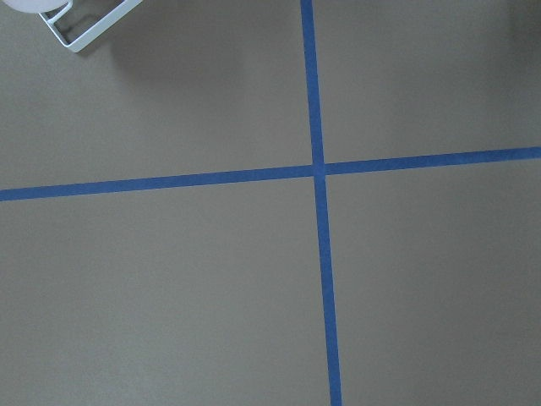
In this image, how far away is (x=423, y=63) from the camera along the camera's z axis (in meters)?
0.331

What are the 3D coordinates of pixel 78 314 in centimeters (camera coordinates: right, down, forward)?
(-17.3, 9.8, 35.2)

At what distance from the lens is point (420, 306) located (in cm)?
33.9

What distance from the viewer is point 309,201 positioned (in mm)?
339

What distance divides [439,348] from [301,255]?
0.143 metres

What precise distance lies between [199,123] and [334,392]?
0.263m

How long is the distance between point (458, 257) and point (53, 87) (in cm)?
38.1

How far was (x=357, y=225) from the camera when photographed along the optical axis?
33.8cm

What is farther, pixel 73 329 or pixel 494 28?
pixel 73 329

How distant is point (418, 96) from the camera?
1.090 feet

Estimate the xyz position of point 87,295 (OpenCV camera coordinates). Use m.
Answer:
(-0.164, 0.081, 0.351)

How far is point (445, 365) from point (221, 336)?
196mm

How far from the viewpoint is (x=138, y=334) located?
35.0 cm

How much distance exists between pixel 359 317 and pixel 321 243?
73mm

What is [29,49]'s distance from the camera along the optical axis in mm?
345

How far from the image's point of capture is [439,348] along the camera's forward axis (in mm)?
339

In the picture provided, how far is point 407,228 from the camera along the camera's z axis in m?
0.337

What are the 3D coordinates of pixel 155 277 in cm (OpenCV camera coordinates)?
(-10.1, 6.3, 34.7)

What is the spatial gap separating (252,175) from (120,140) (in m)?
0.120
